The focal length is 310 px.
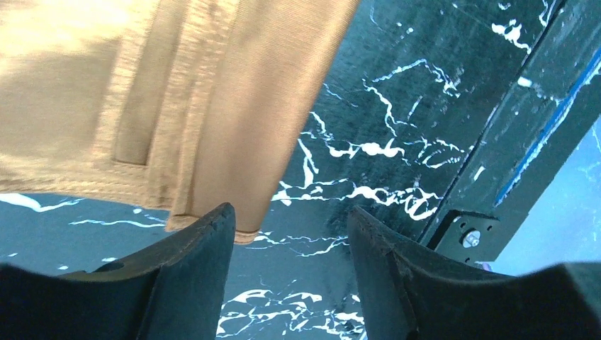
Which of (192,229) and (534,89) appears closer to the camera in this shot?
(192,229)

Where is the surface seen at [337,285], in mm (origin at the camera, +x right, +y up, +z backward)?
(37, -96, -261)

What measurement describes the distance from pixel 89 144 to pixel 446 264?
15.5 cm

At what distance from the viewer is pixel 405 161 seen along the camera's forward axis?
0.218 meters

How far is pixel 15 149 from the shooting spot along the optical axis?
0.134 m

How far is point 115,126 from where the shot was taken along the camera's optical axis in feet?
0.471

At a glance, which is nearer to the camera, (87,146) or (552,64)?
(87,146)

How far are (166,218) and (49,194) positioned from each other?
0.057 metres

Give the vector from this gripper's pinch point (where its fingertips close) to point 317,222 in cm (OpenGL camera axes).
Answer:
(1.8, -1.8, -6.9)

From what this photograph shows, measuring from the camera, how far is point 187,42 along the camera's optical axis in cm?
13.6

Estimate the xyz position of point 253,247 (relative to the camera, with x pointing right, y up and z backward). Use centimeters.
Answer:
(-2.8, -5.1, -21.0)

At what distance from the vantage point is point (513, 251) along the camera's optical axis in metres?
0.343

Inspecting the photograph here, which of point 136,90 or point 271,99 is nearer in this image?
point 136,90

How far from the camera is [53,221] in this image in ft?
0.512

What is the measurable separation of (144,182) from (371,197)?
15.0 centimetres

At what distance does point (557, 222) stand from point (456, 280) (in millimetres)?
393

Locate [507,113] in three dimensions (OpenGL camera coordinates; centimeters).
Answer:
(16.3, 4.5, -23.1)

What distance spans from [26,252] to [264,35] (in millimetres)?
166

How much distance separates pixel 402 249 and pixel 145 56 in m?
0.129

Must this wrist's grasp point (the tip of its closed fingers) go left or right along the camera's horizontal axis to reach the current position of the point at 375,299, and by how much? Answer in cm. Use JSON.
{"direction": "right", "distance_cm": 2.8}

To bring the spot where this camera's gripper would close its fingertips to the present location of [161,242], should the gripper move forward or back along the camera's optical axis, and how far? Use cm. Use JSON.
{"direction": "back", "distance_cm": 5.5}

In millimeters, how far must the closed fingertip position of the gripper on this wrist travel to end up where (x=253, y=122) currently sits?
51

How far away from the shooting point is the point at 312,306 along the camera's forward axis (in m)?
0.264

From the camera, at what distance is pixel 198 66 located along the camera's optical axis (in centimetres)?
14.2

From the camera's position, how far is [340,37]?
0.158 m

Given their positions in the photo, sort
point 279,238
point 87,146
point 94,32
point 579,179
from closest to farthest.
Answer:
1. point 94,32
2. point 87,146
3. point 279,238
4. point 579,179

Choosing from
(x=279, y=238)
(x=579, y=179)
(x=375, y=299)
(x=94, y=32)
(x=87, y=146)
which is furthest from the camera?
(x=579, y=179)
